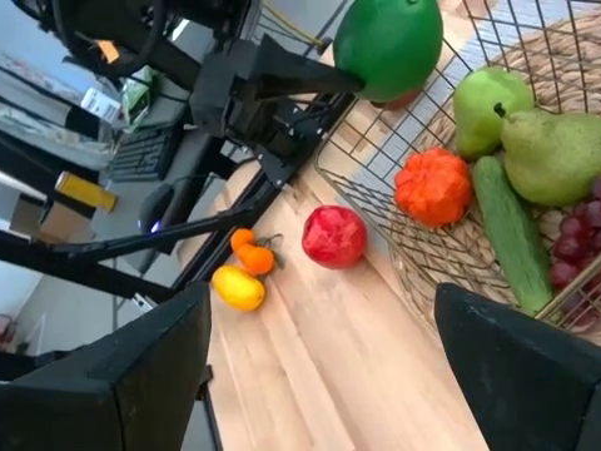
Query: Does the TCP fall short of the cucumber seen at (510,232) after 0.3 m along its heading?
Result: No
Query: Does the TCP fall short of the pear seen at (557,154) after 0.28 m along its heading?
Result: No
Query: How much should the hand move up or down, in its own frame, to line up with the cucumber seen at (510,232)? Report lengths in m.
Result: Move the gripper 0.066 m down.
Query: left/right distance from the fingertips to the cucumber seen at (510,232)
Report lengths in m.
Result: I'd say 0.175 m to the right.
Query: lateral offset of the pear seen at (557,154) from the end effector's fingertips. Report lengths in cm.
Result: Close to 19.4 cm to the right.
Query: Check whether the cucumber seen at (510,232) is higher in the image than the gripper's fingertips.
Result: Yes.
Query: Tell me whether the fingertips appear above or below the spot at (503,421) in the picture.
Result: In the picture, the fingertips are above the spot at (503,421).
